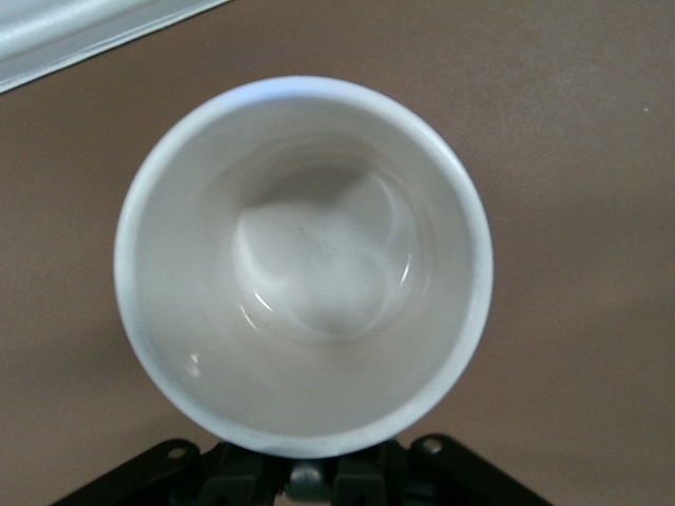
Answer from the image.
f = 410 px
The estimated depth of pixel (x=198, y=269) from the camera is 13.9 cm.
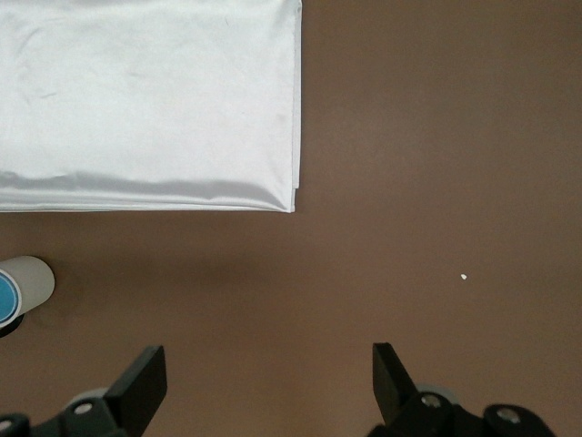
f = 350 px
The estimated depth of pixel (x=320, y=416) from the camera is 61.3 cm.
